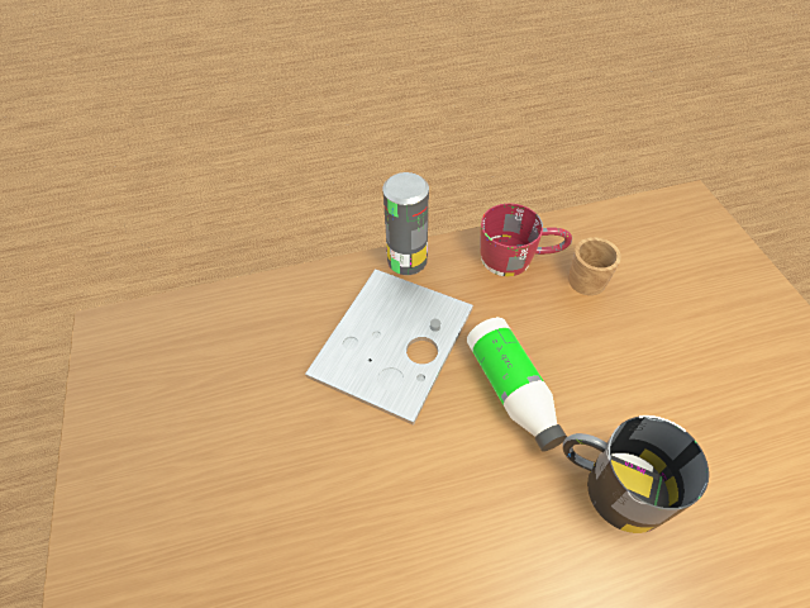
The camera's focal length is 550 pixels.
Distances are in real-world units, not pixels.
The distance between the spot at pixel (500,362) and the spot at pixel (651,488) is 0.193 m.
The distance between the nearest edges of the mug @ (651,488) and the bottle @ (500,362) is 0.007 m.
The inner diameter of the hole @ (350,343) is 0.019 m.
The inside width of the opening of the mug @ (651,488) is 0.082 m.
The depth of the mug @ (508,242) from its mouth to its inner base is 0.056 m.
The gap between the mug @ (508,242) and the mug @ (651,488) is 0.239 m.
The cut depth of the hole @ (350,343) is 0.003 m.
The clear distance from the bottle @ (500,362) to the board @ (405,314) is 0.017 m.
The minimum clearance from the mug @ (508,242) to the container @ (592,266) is 0.015 m.
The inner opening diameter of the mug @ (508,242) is 0.073 m.
